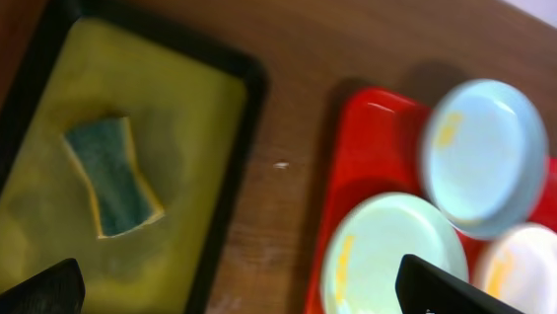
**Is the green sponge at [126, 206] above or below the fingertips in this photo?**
The green sponge at [126, 206] appears above the fingertips in the photo.

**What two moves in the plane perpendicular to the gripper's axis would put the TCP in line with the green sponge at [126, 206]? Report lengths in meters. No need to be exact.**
Aligning the claw with the green sponge at [126, 206] in the gripper frame takes 0.09 meters to the left and 0.07 meters down.

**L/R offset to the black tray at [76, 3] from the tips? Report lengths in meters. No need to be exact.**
To be in line with the black tray, the fingertips should slide 0.14 meters to the left.

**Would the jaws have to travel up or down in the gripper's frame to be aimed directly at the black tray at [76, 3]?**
In the gripper frame, the vertical direction toward the black tray at [76, 3] is up.

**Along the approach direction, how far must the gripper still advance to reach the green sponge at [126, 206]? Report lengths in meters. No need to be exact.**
Measured along the approach axis, the fingertips are short of the green sponge by 0.14 meters.

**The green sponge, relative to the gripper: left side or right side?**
Aligning the TCP with the green sponge requires a shift to the left.

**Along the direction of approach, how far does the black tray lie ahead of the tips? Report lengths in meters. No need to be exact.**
Along the tool axis, the black tray sits beyond the tool tip by 0.23 meters.

